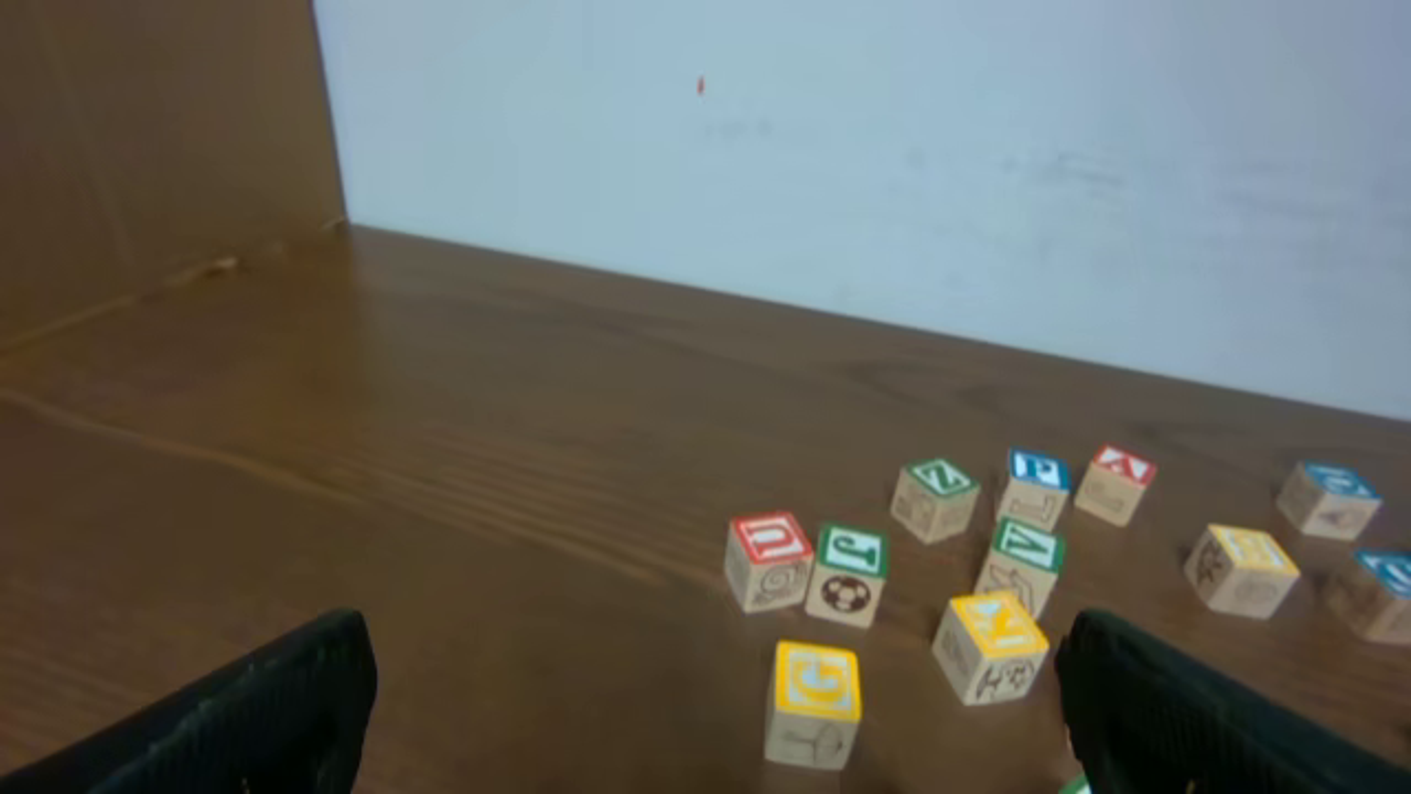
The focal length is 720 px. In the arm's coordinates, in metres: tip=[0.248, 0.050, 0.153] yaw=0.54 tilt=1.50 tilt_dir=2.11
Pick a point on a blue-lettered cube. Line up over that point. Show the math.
Blue-lettered cube: pixel (1037, 492)
Spot straight below the gripper: below the picture
Offset right in the picture ≈ 0.186 m
Offset up in the picture ≈ 0.234 m
Picture right, in the arm's axes = (cos(yaw), sin(yaw)) = (cos(0.54), sin(0.54)) = (0.858, 0.514)
Picture up, in the arm's axes = (-sin(yaw), cos(yaw)) = (-0.514, 0.858)
Move = offset right × picture right + offset up × picture up = 0.186 × (0.858, 0.514) + 0.234 × (-0.514, 0.858) = (0.039, 0.296) m
New position = tip + move = (0.248, 0.050) + (0.039, 0.296) = (0.287, 0.346) m
Distance to move = √(0.039² + 0.296²) = 0.299 m
Lined up before the move (within 0.02 m)? 0.299 ≥ 0.02, so no
